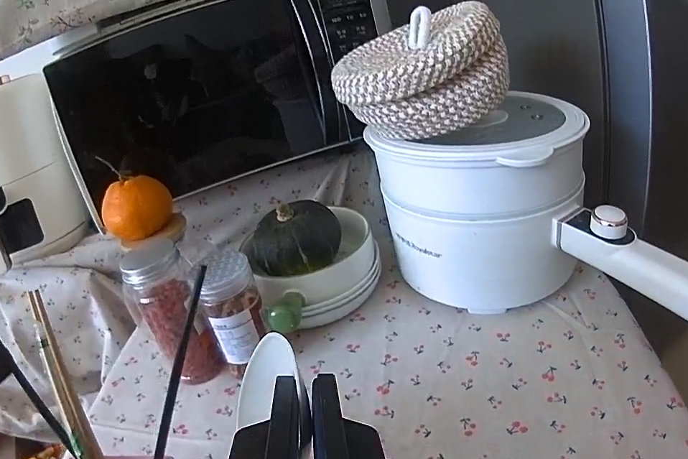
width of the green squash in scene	0.10 m
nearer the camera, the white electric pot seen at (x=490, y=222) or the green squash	The white electric pot
